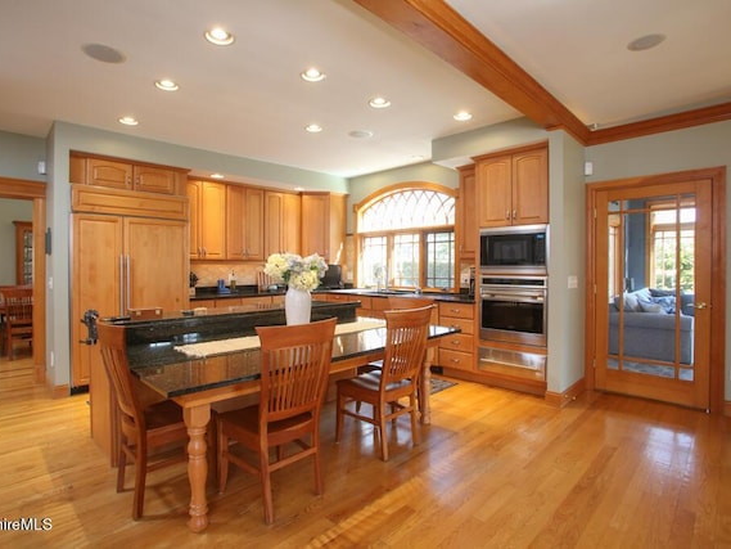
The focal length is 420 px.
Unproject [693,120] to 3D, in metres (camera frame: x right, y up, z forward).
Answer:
(2.74, 1.29, 3.52)

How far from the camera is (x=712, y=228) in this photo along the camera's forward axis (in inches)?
138

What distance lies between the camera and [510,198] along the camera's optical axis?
405cm

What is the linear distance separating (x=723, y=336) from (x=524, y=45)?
9.50ft

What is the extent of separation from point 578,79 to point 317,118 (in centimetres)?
215

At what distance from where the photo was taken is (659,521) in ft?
6.76

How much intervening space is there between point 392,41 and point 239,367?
2.09m

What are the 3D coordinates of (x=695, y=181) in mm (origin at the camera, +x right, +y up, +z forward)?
(2808, 787, 3580)

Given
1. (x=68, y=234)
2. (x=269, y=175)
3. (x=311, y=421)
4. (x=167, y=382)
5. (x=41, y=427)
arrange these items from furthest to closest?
(x=269, y=175) > (x=68, y=234) > (x=41, y=427) > (x=311, y=421) > (x=167, y=382)

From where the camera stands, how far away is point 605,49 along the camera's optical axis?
259 centimetres

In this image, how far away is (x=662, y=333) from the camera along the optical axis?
382cm

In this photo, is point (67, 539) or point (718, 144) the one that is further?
point (718, 144)

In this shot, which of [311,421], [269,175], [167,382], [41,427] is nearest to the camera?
[167,382]

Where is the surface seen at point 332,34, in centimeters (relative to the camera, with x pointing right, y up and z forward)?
(-20, 141, 245)

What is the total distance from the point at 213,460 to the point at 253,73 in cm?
256

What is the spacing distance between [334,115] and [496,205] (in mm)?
1791

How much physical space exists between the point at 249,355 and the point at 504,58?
2.36m

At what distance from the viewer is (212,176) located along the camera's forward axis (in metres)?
5.20

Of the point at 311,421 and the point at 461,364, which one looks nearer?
the point at 311,421

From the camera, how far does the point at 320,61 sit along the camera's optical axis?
277 cm

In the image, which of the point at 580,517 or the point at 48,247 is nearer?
the point at 580,517

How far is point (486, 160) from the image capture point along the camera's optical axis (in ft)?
13.8

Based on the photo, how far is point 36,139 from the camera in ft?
14.1
